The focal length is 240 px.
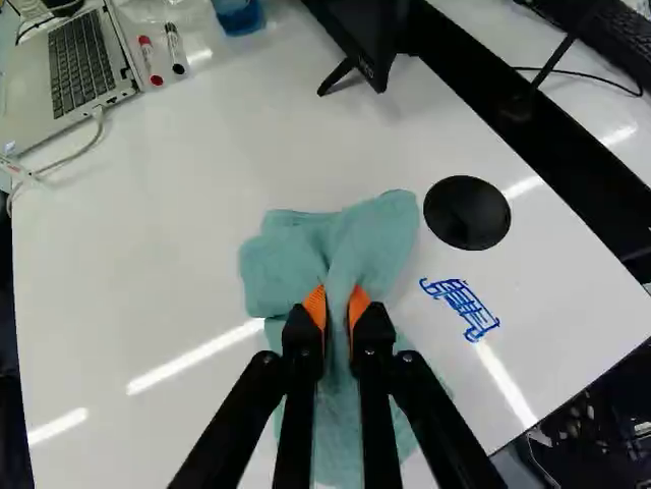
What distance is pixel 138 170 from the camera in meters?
0.306

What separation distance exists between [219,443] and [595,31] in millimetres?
582

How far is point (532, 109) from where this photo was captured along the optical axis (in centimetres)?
30.2

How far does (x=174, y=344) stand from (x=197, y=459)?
18.5cm

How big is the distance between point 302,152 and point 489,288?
0.833ft

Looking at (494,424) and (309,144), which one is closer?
(494,424)

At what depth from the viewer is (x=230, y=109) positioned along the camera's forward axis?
0.331 metres

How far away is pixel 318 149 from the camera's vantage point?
29.9 cm

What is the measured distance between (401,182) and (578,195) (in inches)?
8.03

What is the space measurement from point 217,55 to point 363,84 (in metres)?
0.237

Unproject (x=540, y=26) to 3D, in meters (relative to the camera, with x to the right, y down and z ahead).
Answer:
(0.299, -0.329, 0.337)

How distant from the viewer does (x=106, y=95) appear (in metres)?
0.341

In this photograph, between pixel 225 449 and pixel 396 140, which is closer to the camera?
pixel 225 449

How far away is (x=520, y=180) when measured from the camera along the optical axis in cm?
26.6

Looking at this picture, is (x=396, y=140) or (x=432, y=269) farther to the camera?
(x=396, y=140)

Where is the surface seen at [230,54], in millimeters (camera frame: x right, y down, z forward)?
(-161, -306, 370)

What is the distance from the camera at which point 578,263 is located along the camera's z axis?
0.761 feet

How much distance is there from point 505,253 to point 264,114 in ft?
1.087

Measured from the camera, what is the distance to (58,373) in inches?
9.01

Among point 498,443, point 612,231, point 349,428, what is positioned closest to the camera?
point 349,428

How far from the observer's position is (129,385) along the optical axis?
222 millimetres

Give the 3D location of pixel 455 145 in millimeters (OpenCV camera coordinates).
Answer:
(143, -129, 288)

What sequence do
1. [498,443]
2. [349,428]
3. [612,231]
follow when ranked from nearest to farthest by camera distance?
[349,428] < [498,443] < [612,231]
